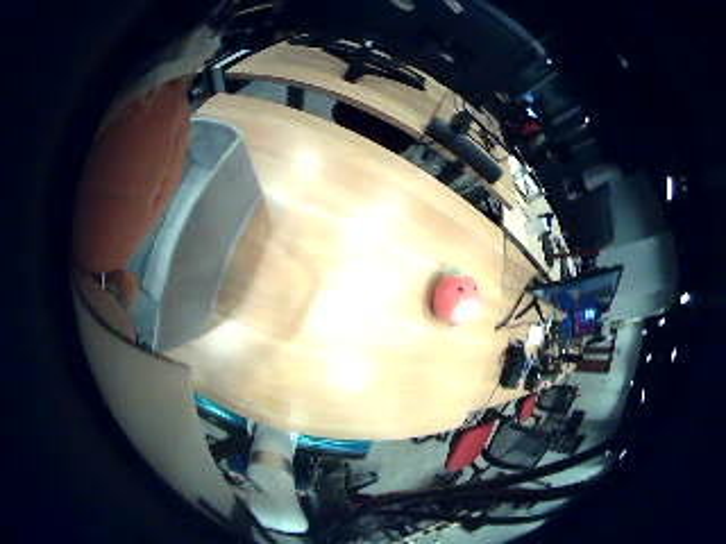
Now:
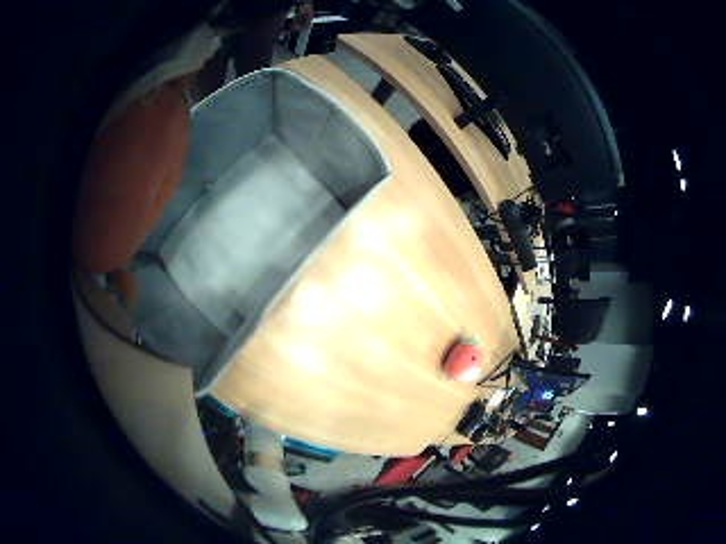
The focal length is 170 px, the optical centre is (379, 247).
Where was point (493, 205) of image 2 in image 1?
[419, 132]
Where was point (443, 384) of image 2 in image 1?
[449, 334]
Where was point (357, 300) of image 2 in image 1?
[294, 262]
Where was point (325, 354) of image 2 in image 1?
[282, 325]
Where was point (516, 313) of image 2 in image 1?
[515, 238]
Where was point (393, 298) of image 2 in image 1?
[333, 250]
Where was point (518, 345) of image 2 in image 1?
[535, 272]
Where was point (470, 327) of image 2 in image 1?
[449, 260]
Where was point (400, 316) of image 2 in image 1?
[348, 266]
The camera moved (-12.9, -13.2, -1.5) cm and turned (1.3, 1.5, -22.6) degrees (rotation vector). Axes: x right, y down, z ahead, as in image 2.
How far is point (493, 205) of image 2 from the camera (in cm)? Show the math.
Match in image 1: (419, 132)
Lens distortion: too large to triangulate
Estimated depth: about 44.7 cm
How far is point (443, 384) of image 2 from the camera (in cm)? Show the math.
Match in image 1: (449, 334)
Lens distortion: too large to triangulate
Estimated depth: about 40.8 cm
